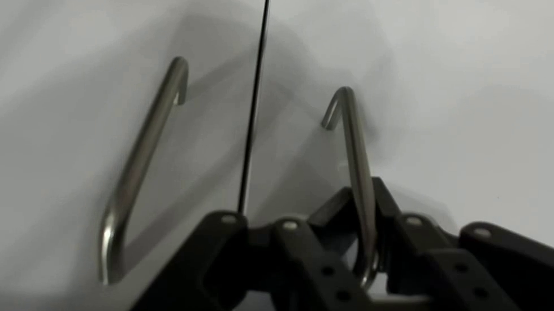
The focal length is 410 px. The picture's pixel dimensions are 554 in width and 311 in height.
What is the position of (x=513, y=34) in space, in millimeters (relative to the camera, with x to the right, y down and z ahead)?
(245, -126, 432)

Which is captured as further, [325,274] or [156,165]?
[156,165]

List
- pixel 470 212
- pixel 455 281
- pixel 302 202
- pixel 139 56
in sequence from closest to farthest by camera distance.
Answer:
pixel 455 281 < pixel 302 202 < pixel 470 212 < pixel 139 56

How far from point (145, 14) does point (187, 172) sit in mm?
143

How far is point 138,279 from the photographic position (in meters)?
0.14

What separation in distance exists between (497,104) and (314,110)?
6.08 inches

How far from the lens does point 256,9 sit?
0.32 m

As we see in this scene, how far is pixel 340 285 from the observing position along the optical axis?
91mm

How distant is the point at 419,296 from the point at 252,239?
0.157ft

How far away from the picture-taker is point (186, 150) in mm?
189

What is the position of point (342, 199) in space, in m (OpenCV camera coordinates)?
(0.023, 0.016, 0.149)

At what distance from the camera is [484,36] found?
40.6 cm

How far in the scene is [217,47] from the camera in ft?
0.87

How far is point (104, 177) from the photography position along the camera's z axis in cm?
16.6

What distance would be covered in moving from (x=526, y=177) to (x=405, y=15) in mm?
210

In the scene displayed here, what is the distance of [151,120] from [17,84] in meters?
0.08

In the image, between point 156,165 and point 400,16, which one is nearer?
point 156,165

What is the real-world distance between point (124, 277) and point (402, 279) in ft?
0.29

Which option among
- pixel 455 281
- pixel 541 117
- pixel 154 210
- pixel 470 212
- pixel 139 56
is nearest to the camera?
pixel 455 281

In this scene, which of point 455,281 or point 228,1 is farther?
point 228,1

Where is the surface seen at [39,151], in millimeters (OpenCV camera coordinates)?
(-95, -2, 167)

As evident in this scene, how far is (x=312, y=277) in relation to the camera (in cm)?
9.6

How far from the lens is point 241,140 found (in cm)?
20.4
